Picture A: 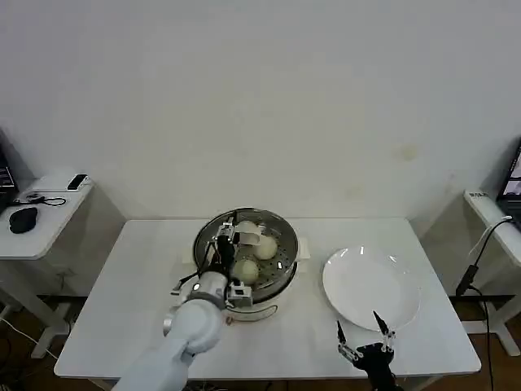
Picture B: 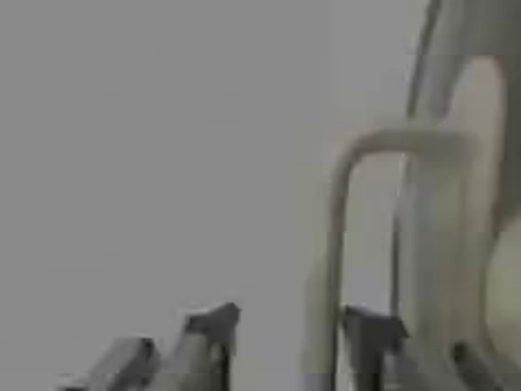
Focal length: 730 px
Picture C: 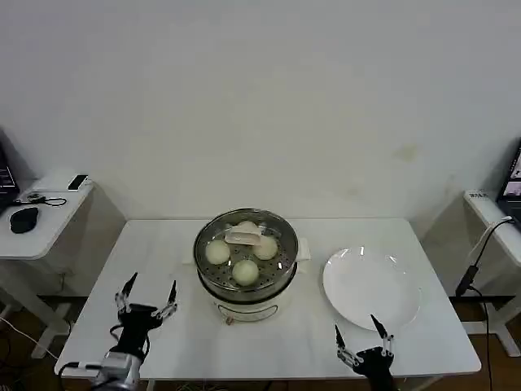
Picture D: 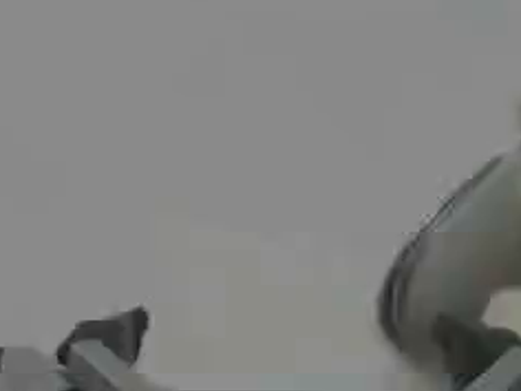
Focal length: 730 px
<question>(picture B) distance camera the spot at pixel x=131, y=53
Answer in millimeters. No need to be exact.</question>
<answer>486 mm</answer>
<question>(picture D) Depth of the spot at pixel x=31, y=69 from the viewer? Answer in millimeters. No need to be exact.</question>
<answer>626 mm</answer>
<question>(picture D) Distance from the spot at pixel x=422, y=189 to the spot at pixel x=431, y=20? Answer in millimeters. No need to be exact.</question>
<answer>146 mm</answer>
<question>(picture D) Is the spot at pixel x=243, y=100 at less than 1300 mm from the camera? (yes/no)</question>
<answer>Yes</answer>
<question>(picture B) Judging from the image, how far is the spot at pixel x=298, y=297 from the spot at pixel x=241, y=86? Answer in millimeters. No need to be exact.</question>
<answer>150 mm</answer>
